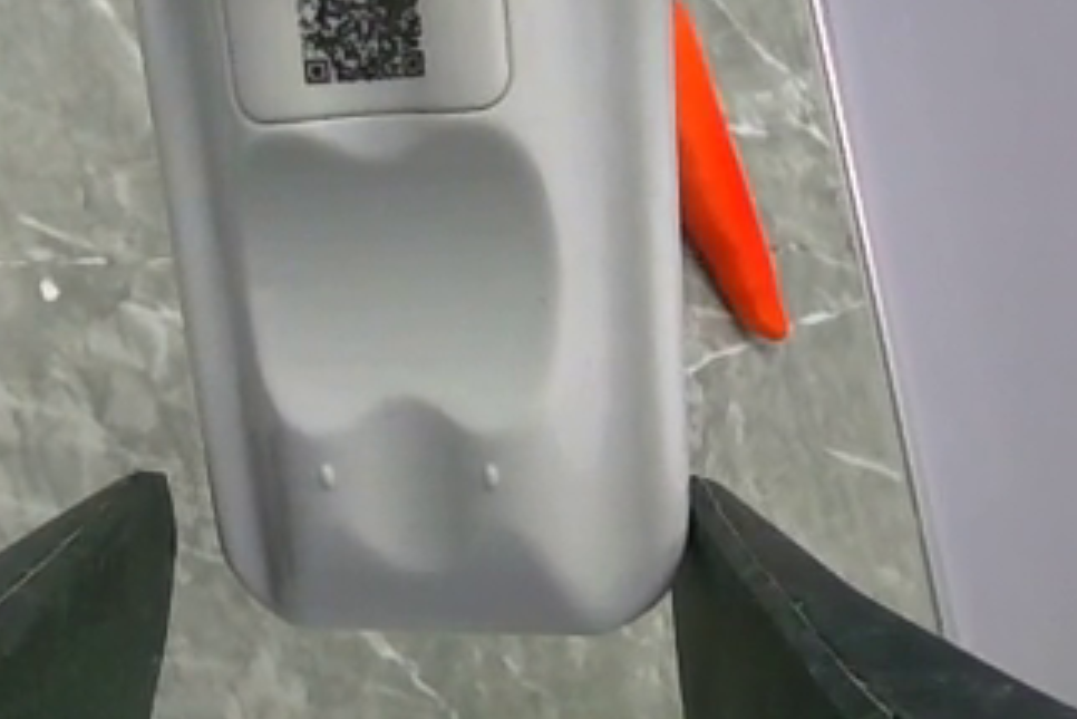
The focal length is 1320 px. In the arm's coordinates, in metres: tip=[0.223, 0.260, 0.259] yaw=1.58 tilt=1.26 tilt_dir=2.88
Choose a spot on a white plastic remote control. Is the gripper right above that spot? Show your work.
White plastic remote control: pixel (409, 58)
Going straight down, the gripper lands at: (412, 513)
Gap right in the image ≈ -0.030 m
Gap up in the image ≈ 0.030 m
Image right, in the arm's axes = (cos(yaw), sin(yaw)) = (cos(1.58), sin(1.58)) = (-0.009, 1.000)
Image up, in the arm's axes = (-sin(yaw), cos(yaw)) = (-1.000, -0.009)
Move = gap right * image right + gap up * image up = -0.030 * (-0.009, 1.000) + 0.030 * (-1.000, -0.009) = (-0.030, -0.030) m
Goal = tip + move = (0.223, 0.260) + (-0.030, -0.030) = (0.193, 0.230) m
Distance to move = sqrt((-0.030)^2 + (-0.030)^2) = 0.042 m
Lined up (within 0.02 m)? 0.042 >= 0.02, so no
